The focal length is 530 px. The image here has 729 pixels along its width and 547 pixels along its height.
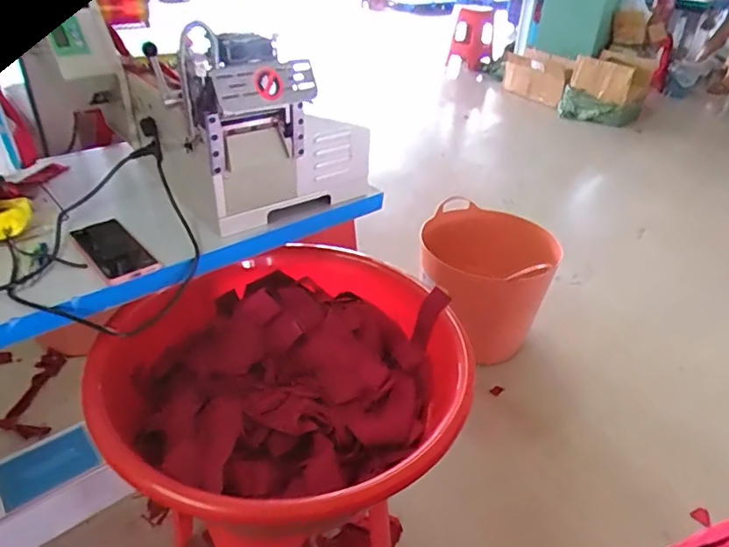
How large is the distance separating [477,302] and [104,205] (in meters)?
0.974

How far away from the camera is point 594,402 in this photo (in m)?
1.648

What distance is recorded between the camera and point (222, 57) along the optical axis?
688mm

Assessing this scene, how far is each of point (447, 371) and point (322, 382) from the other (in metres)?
0.222

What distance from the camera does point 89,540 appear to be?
114.6 cm

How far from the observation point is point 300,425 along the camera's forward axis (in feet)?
2.429

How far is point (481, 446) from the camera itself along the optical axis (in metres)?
1.397

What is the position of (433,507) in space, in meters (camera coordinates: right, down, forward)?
(0.165, 0.562, 1.269)

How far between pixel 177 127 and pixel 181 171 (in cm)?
9.6

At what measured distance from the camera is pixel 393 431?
79.2cm

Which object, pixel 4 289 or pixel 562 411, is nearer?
pixel 4 289

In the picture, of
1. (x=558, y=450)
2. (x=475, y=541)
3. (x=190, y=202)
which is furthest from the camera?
(x=558, y=450)

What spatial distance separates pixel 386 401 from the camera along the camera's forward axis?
2.653 ft

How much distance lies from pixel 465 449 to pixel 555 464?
297mm

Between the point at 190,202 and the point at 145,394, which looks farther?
the point at 190,202

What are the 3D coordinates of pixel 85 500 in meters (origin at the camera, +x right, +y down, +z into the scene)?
(-0.528, 0.430, 1.001)

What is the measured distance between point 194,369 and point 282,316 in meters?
0.157

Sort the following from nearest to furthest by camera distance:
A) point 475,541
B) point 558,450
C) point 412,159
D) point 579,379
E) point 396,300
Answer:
point 396,300 < point 475,541 < point 558,450 < point 579,379 < point 412,159

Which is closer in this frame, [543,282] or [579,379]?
[543,282]

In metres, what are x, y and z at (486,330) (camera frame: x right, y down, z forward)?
(0.353, 0.163, 1.528)

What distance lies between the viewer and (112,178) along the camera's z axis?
915 millimetres

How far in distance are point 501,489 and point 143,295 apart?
3.342 feet

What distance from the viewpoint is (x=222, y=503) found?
0.573 metres
